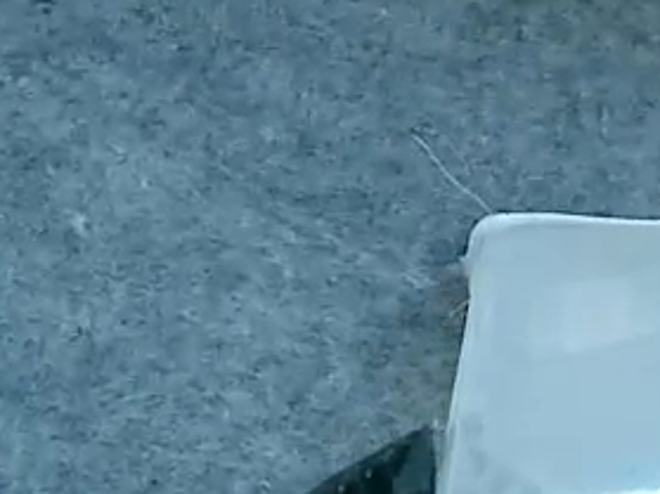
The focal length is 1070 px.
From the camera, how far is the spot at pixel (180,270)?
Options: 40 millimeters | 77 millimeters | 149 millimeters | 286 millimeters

286 millimeters

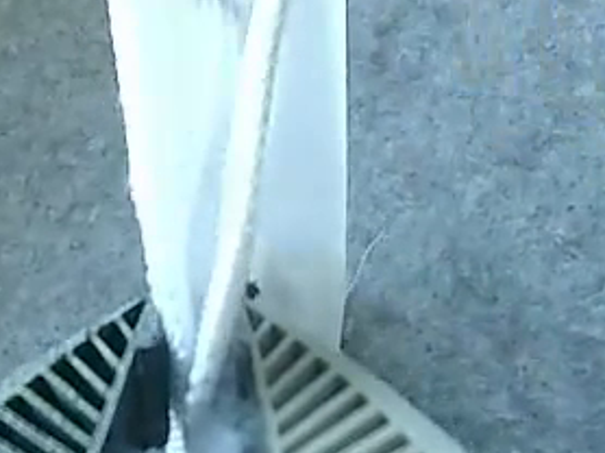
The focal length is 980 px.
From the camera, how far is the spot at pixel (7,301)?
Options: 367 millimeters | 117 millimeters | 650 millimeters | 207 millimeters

367 millimeters

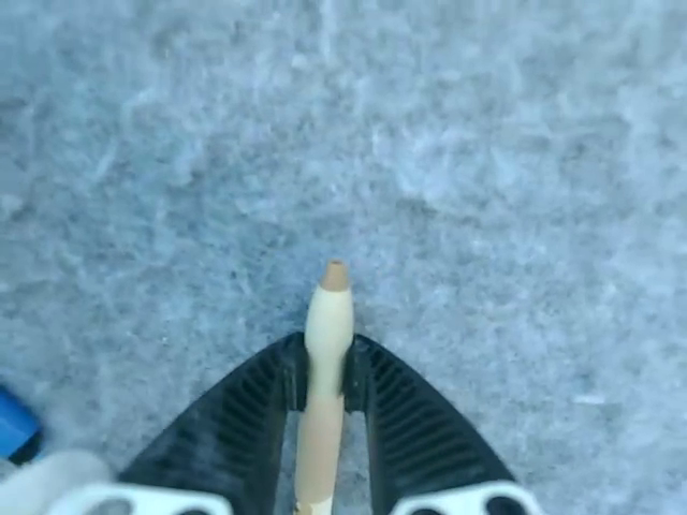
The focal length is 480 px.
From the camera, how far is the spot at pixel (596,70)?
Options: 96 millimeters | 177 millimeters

96 millimeters

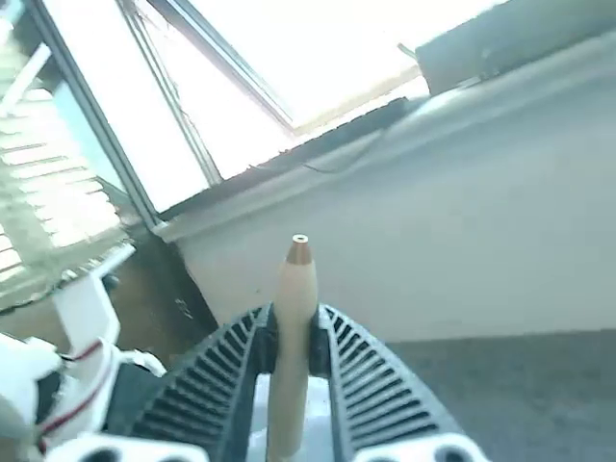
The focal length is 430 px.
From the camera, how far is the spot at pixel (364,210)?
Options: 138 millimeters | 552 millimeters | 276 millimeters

552 millimeters

